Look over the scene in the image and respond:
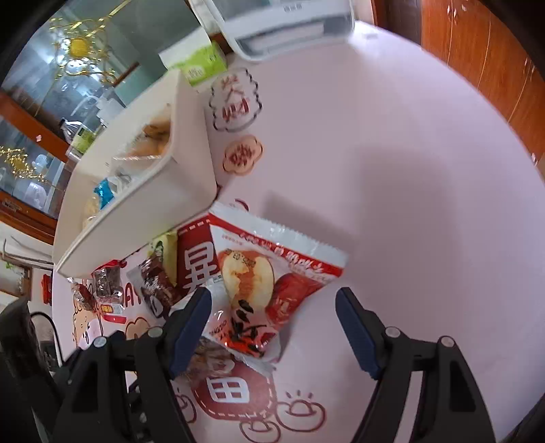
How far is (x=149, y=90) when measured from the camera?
23.3 cm

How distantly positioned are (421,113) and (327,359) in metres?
0.28

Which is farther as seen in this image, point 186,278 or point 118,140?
point 118,140

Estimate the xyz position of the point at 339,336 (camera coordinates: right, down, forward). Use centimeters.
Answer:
(4.9, 7.6, 13.6)

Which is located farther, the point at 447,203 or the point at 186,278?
the point at 186,278

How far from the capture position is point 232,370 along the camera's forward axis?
150 mm

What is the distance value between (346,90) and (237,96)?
16.4 centimetres

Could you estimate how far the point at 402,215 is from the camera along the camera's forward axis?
14.9 cm

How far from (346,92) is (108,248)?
1.159 feet

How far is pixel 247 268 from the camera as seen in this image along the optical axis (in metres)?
0.12

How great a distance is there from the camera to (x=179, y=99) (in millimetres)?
172

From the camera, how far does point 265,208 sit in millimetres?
189

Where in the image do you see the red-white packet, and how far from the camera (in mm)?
(262, 283), 115 mm

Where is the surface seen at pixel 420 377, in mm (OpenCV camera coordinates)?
(116, 113, 103)

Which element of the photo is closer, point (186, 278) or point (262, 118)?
point (186, 278)

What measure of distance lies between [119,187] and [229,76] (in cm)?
28.5

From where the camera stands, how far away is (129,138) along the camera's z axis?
28.9 centimetres

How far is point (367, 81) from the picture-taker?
0.21 metres
